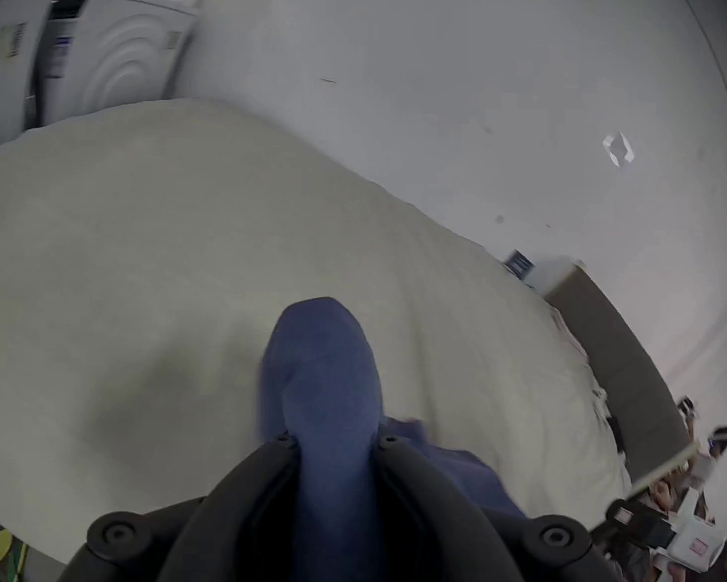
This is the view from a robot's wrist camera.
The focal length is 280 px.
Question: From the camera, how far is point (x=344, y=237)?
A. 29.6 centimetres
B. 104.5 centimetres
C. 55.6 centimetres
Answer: C.

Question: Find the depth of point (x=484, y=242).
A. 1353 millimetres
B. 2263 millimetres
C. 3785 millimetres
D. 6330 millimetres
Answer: A.

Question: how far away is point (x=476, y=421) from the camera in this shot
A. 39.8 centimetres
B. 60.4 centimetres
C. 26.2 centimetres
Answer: A.

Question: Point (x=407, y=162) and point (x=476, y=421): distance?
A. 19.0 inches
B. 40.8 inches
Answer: B.

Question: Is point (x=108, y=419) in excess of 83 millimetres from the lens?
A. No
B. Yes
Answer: B.

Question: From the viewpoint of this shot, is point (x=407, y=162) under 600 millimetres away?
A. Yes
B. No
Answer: B.

